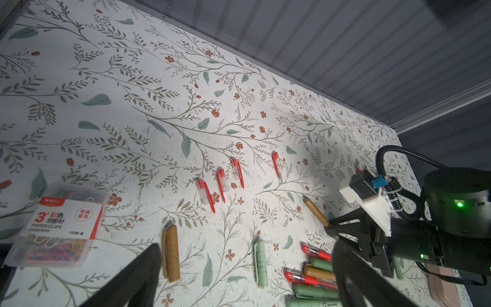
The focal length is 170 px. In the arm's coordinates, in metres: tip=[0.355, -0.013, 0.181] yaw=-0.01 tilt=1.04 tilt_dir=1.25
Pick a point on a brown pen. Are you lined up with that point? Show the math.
Brown pen: pixel (169, 237)
Going straight down, the gripper lands at: (187, 252)
Error right in the image ≈ -0.025 m
Error up in the image ≈ 0.015 m
Image right, in the arm's axes = (cos(yaw), sin(yaw)) = (cos(-0.01), sin(-0.01)) = (1.000, -0.010)
Image up, in the arm's axes = (-sin(yaw), cos(yaw)) = (0.010, 1.000)
Move = error right × image right + error up × image up = -0.025 × (1.000, -0.010) + 0.015 × (0.010, 1.000) = (-0.025, 0.015) m
Goal = tip + move = (0.355, -0.013) + (-0.025, 0.015) = (0.330, 0.002) m
Distance to move = √((-0.025)² + 0.015²) = 0.029 m
Lined up (within 0.02 m)? 0.029 ≥ 0.02, so no
